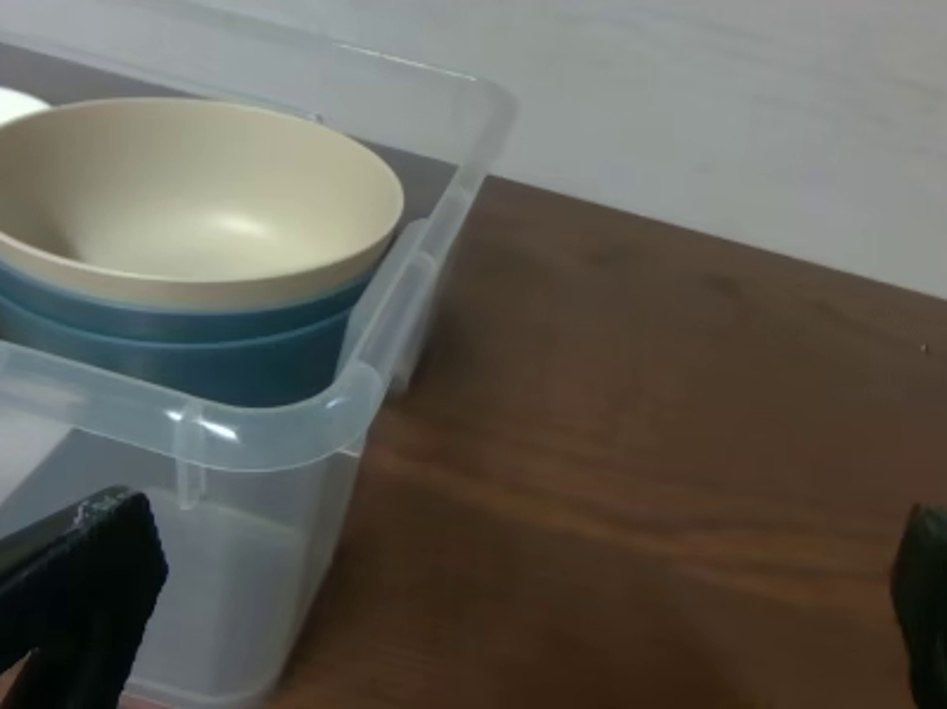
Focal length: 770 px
**Determine the axial distance between the fingertips and the blue cup @ (x=255, y=373). Tell me briefly.**
Approximately 6.3 inches.

**What lateral offset separates the blue cup @ (x=255, y=373) from the gripper's fingertips? Tell me briefly.**
Around 3.6 inches left.

